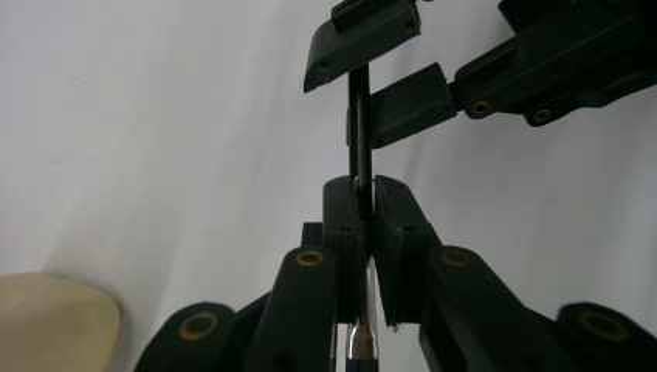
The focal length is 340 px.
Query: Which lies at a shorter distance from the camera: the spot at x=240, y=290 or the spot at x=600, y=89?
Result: The closer one is the spot at x=600, y=89.
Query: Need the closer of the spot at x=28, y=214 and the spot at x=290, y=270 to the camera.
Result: Pretty sure it's the spot at x=290, y=270.
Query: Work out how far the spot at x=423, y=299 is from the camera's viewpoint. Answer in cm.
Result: That's 7.3 centimeters.
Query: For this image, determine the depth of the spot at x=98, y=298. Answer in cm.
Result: Roughly 21.4 centimeters.
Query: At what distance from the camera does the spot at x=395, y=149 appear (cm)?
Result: About 21.0 centimeters.
